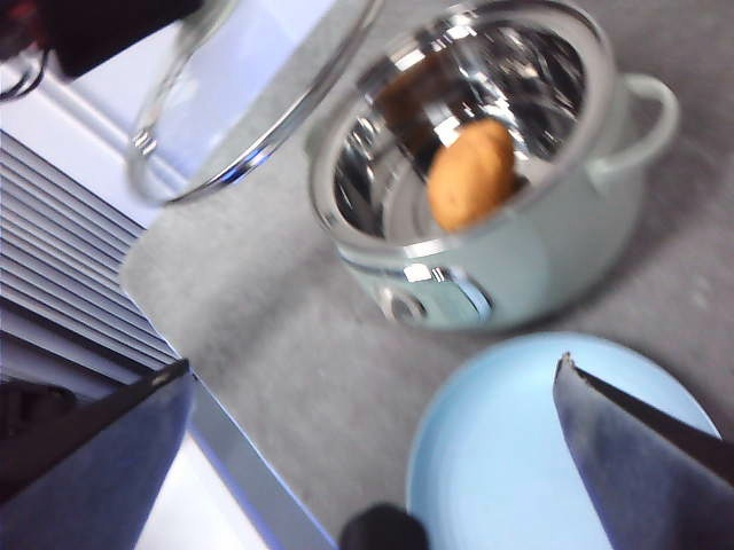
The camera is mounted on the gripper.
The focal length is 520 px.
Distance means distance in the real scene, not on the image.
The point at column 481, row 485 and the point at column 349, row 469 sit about one hundred seventeen millimetres from each other.
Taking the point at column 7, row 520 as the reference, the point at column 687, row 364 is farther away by two hundred sixty-eight millimetres.
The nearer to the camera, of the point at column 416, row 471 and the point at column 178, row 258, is the point at column 416, row 471.
